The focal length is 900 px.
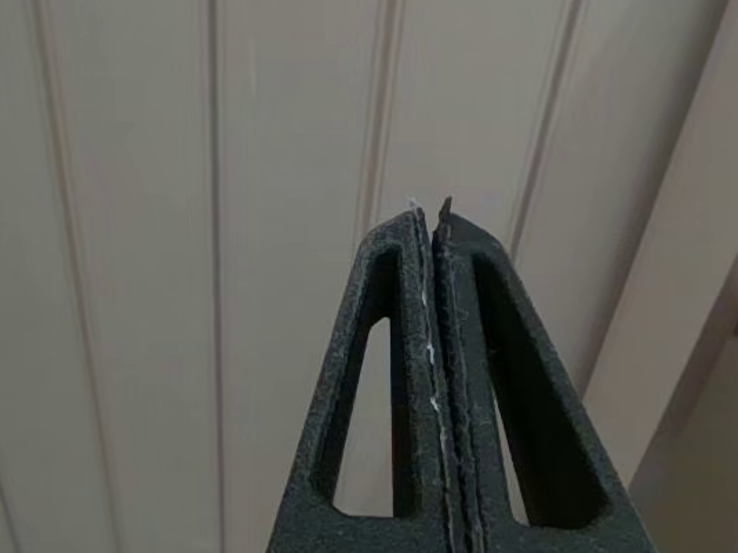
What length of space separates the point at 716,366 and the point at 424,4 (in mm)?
291

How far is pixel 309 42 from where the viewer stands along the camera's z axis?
610 millimetres

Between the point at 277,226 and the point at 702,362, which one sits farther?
the point at 277,226

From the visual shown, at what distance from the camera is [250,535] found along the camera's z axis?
3.219ft

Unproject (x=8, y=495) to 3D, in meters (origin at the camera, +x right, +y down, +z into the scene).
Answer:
(-0.384, 0.234, 0.949)

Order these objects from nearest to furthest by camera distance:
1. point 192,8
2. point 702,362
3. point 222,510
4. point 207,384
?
point 702,362 < point 192,8 < point 207,384 < point 222,510

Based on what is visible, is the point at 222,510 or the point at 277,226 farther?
the point at 222,510

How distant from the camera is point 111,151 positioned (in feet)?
2.20

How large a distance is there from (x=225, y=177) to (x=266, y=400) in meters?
0.25

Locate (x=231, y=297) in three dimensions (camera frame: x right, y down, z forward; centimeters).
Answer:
(-11.7, 1.8, 76.0)

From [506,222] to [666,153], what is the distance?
0.13 metres

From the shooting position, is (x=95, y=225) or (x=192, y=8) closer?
(x=192, y=8)

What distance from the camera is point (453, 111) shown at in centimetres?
64.0

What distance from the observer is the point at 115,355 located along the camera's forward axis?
2.652 ft

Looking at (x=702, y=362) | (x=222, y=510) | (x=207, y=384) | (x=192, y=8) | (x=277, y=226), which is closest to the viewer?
(x=702, y=362)

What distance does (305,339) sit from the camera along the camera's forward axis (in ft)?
2.59

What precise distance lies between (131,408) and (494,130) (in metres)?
0.44

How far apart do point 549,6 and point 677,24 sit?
8.5 centimetres

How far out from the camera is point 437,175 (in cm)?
67.5

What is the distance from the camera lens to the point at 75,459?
2.974 ft

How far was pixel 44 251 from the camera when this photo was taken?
0.73 metres

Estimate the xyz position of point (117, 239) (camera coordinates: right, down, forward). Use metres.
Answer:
(-0.203, -0.030, 0.724)

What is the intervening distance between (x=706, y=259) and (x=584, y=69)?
0.550ft
